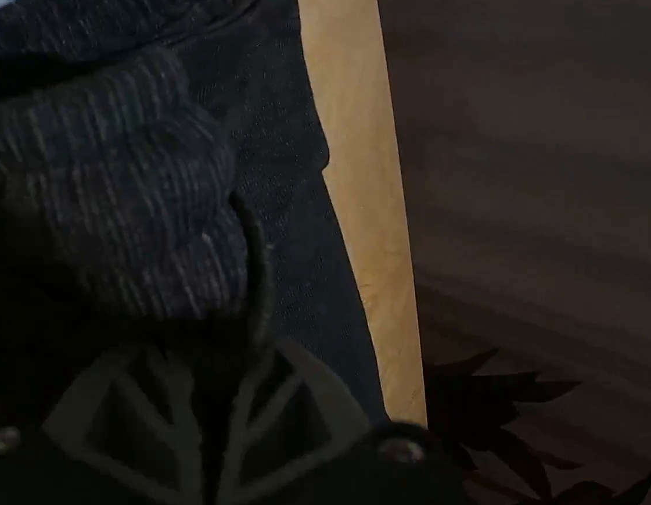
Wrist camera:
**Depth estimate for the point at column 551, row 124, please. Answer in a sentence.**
Looking through the camera, the point at column 551, row 124 is about 87.2 cm away.

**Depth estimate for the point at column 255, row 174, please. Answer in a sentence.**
Looking through the camera, the point at column 255, row 174 is about 23.2 cm away.

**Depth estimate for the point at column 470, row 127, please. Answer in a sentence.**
Looking through the camera, the point at column 470, row 127 is about 96.2 cm away.

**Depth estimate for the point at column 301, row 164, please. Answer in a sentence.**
Looking through the camera, the point at column 301, row 164 is about 24.9 cm away.

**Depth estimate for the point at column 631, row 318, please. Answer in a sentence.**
Looking through the camera, the point at column 631, row 318 is about 103.8 cm away.

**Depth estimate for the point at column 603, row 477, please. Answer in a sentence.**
Looking through the camera, the point at column 603, row 477 is about 105.8 cm away.

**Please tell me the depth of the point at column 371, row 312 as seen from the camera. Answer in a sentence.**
The distance from the camera to the point at column 371, row 312 is 41.6 cm.

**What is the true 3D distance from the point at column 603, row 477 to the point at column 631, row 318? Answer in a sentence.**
The estimated distance from the point at column 631, row 318 to the point at column 603, row 477 is 28.8 cm.

